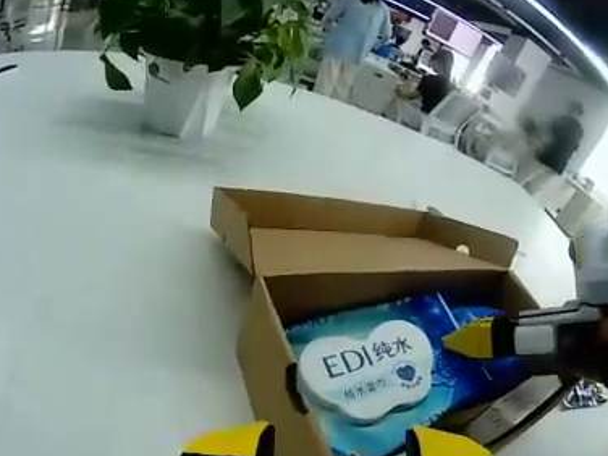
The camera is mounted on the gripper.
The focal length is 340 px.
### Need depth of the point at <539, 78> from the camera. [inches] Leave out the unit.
171.3

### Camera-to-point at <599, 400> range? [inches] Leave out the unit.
12.9

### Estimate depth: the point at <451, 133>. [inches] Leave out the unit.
103.6

